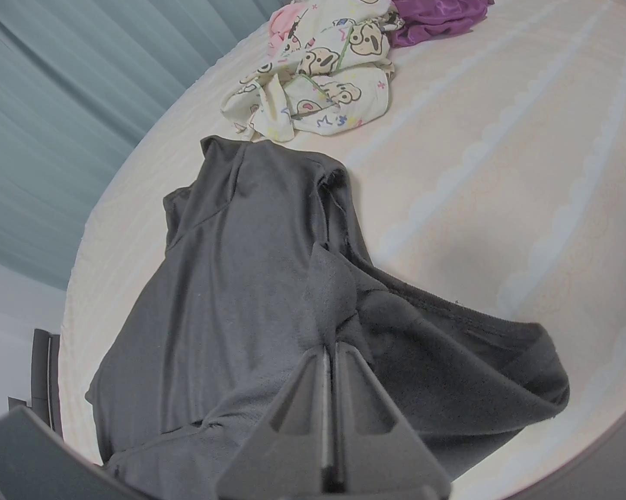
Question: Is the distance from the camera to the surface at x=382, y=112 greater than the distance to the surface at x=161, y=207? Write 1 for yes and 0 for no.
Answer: 0

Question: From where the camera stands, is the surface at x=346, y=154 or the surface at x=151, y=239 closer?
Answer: For the surface at x=346, y=154 versus the surface at x=151, y=239, closer to the camera is the surface at x=346, y=154.

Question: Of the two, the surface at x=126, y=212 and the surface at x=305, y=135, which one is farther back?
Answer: Of the surface at x=126, y=212 and the surface at x=305, y=135, the one farther from the camera is the surface at x=126, y=212.

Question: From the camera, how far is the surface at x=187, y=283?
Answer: The surface at x=187, y=283 appears at a camera distance of 0.223 metres.

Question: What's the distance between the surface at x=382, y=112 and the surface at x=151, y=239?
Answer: In the real scene, the surface at x=382, y=112 and the surface at x=151, y=239 are separated by 0.378 metres, point to point.

